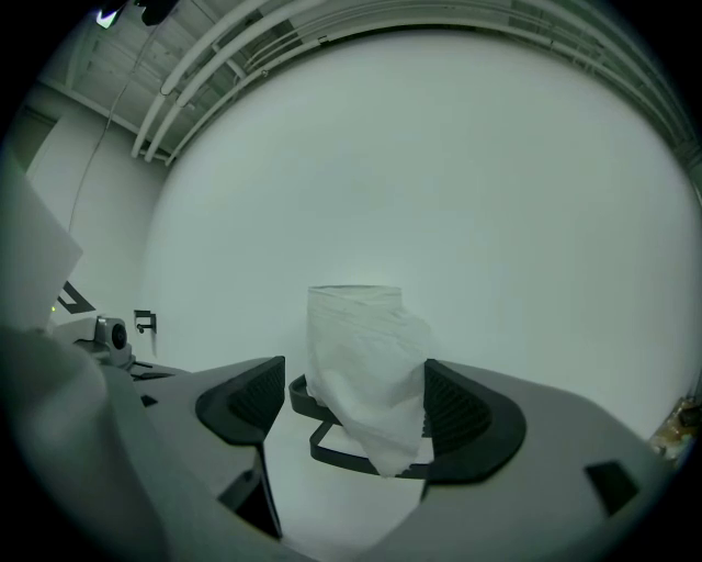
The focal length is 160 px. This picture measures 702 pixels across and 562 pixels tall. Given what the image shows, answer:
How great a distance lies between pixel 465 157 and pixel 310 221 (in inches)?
10.89

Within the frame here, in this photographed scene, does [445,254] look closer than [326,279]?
Yes

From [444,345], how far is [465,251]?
12.0 centimetres

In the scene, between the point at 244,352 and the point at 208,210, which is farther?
the point at 208,210

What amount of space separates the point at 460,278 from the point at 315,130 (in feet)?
1.383

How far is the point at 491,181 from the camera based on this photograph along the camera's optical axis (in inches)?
7.23

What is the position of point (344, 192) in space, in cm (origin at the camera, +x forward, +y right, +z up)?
(25.1, -1.1, 13.9)

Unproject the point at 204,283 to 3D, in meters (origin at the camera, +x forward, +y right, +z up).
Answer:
(0.330, -0.365, -0.014)

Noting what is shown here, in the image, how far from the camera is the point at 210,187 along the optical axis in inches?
15.69

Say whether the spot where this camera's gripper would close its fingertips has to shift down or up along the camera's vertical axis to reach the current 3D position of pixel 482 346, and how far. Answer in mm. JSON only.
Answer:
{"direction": "down", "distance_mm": 31}

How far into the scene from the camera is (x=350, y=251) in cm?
23.3

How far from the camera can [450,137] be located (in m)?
0.211

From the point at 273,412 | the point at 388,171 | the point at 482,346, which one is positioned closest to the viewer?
the point at 273,412

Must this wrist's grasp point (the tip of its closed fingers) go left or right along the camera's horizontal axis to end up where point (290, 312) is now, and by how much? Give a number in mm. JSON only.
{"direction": "left", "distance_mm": 90}

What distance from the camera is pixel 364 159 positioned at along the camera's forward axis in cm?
25.1

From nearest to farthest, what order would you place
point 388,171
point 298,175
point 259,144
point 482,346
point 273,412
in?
point 273,412 < point 482,346 < point 388,171 < point 298,175 < point 259,144

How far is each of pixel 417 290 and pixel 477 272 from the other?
0.082m

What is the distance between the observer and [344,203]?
0.248 m

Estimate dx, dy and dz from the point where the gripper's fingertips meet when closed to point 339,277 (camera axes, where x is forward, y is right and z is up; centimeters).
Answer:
(12.5, -1.1, 5.5)

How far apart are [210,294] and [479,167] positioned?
586 millimetres

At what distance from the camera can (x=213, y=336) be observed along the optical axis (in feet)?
0.980

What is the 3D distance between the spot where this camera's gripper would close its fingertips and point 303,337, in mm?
149

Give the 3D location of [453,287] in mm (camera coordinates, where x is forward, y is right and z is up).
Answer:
(187, 126, -11)

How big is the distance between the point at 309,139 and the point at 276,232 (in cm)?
22.9

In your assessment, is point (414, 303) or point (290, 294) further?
point (290, 294)

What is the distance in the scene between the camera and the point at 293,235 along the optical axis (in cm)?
26.7

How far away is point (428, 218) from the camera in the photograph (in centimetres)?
20.7
